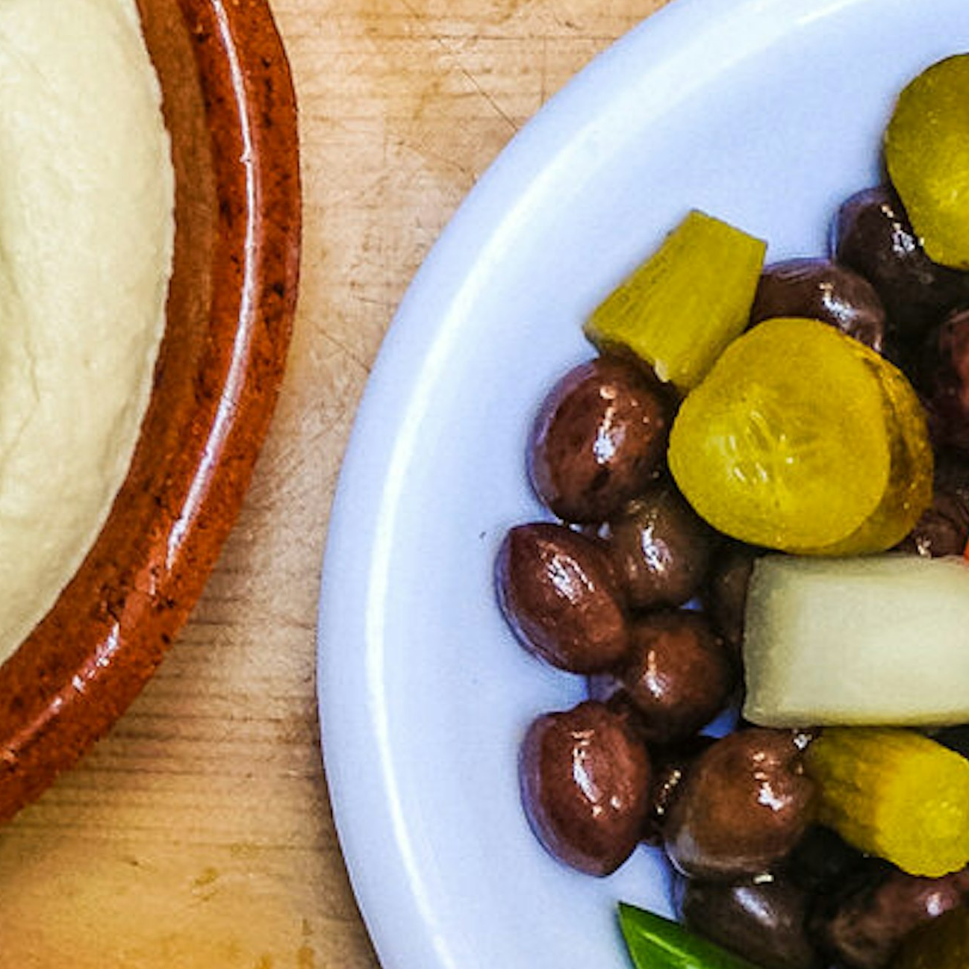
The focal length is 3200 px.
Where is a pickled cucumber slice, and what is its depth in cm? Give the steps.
Pixel: (802, 442)
Opposite edges: (679, 407), (932, 476)
Span in pixels = √((932 − 679)² + (476 − 407)²) = 262 px
True span ≈ 3.3 cm
Depth = focal length × true span / span in pixels = 3200 × 3.3 / 262 = 40.3 cm
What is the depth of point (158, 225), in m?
0.387
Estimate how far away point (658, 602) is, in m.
0.413
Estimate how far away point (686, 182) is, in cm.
41.2
